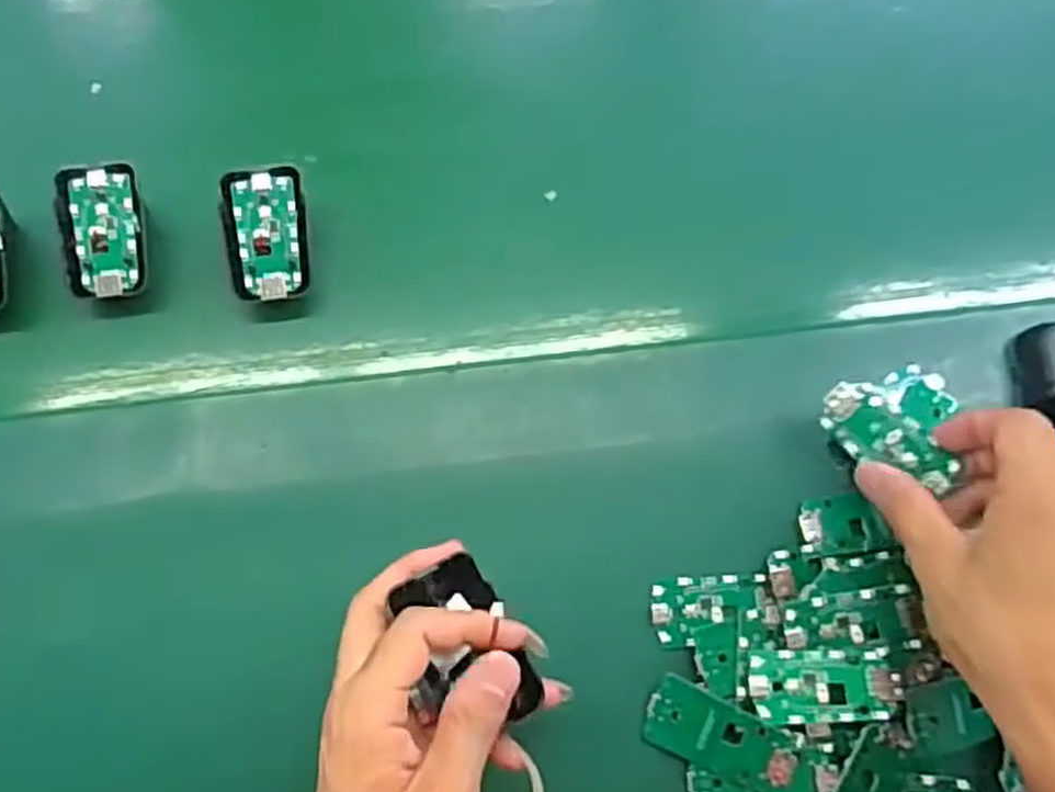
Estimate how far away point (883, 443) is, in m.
0.40
